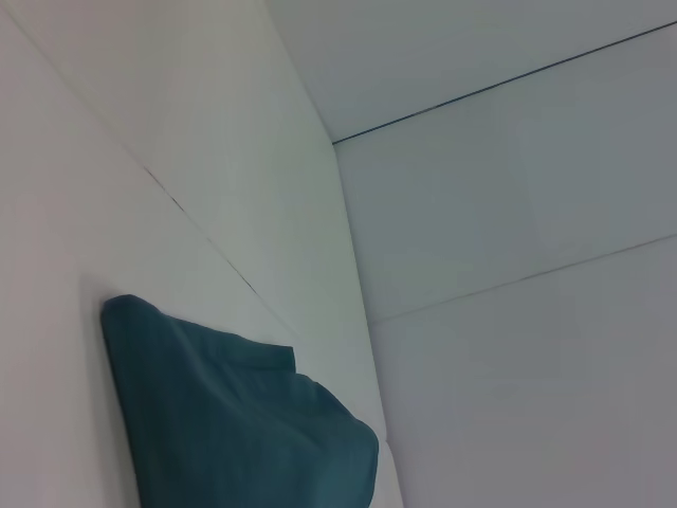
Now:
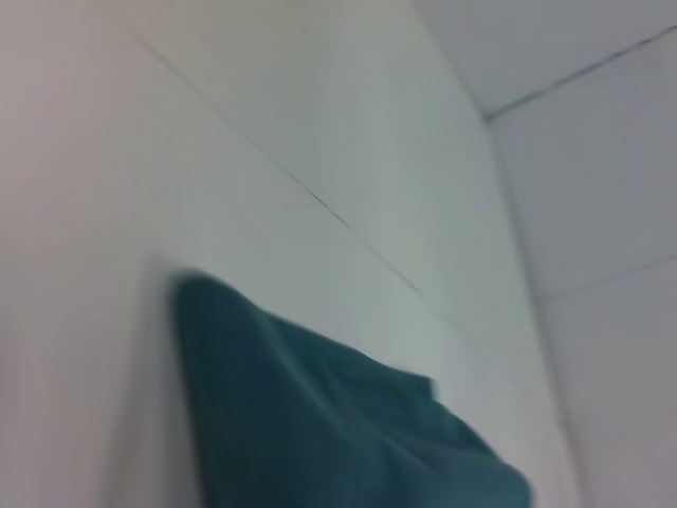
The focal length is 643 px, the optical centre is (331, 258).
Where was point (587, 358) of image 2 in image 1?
[397, 378]
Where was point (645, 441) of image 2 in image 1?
[441, 459]
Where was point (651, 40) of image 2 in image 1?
[479, 94]
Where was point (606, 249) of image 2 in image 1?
[423, 277]
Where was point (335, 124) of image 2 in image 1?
[173, 97]
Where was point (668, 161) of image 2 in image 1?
[482, 203]
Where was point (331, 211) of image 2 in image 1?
[157, 180]
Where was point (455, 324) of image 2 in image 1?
[276, 323]
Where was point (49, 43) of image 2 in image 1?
out of view
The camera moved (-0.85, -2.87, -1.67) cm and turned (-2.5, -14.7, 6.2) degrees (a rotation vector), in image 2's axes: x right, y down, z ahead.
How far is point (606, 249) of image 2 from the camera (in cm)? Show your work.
In image 1: (423, 277)
Lens distortion: small
Without the rotation = (423, 277) rotated by (2.5, 14.7, -6.2) degrees = (602, 229)
Parallax in y = 229 - 249 = -20 px
Pixels from centre = 229 - 258 = -29 px
Depth = (focal length * move down - pixels from centre * move ahead) / parallax = (643 * (-2.87) - (-29) * (-1.67)) / (-20) = (-1845.41 - 48.43) / (-20) = -1893.84 / (-20) = 94.7 cm
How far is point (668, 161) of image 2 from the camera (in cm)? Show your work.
In image 1: (482, 203)
Lens distortion: small
Without the rotation = (482, 203) rotated by (2.5, 14.7, -6.2) degrees = (663, 140)
Parallax in y = 140 - 161 = -21 px
Pixels from centre = 140 - 258 = -118 px
Depth = (focal length * move down - pixels from centre * move ahead) / parallax = (643 * (-2.87) - (-118) * (-1.67)) / (-21) = (-1845.41 - 197.06) / (-21) = -2042.47 / (-21) = 97.3 cm
